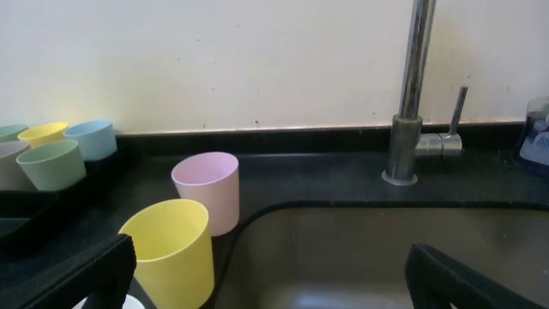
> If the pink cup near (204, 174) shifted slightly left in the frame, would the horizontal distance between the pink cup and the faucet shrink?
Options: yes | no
no
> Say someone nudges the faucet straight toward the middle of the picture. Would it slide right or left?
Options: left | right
left
